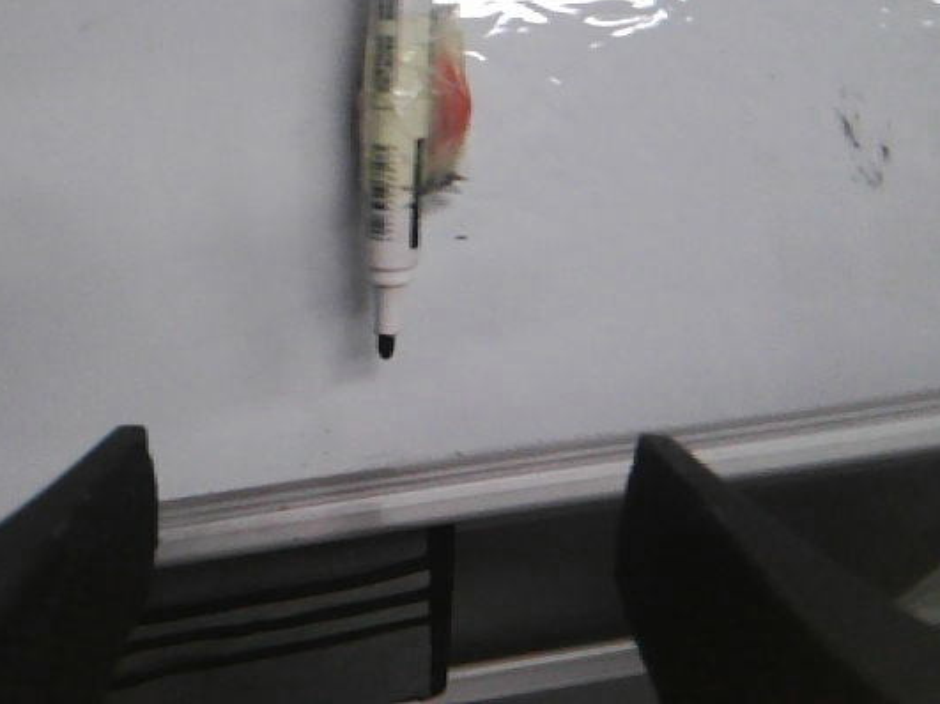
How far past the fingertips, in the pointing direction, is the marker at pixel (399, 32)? Still 0.110 m.
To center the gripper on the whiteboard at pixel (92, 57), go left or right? From what I can see, left.
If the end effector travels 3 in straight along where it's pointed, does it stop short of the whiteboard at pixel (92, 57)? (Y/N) Y
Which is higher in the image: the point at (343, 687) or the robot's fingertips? In the image, the robot's fingertips appear higher than the point at (343, 687).
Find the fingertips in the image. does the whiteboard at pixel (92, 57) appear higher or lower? The whiteboard at pixel (92, 57) is higher in the image.
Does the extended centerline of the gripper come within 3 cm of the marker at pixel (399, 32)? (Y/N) N
